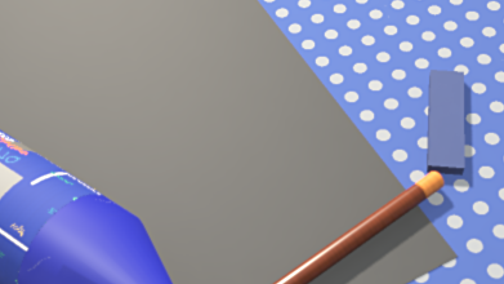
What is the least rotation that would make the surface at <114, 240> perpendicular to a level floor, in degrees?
57 degrees

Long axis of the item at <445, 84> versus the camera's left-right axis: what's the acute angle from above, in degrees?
81 degrees

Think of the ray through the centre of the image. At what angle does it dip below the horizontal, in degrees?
52 degrees

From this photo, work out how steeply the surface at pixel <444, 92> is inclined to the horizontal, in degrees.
0 degrees

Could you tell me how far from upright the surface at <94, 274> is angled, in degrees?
59 degrees

